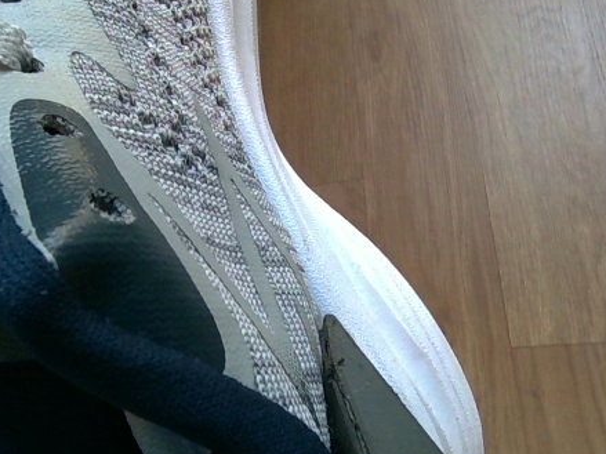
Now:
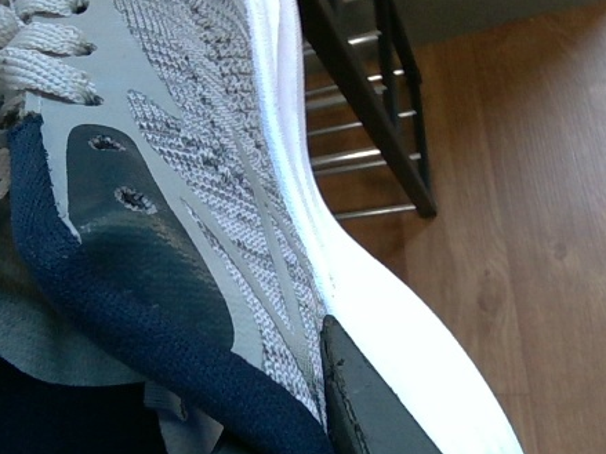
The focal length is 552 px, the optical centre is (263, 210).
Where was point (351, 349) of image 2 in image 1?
on the gripper
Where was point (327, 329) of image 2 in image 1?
on the gripper
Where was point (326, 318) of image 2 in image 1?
on the gripper
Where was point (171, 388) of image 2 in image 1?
on the gripper
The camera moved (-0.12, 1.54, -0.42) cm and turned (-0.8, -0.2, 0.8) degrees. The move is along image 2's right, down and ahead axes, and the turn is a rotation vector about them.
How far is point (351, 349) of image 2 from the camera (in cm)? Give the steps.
Match in image 1: it moves with the camera, so can't triangulate
Estimated depth ≈ 8.5 cm
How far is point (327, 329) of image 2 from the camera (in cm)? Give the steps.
Match in image 1: it moves with the camera, so can't triangulate
Estimated depth ≈ 9.1 cm
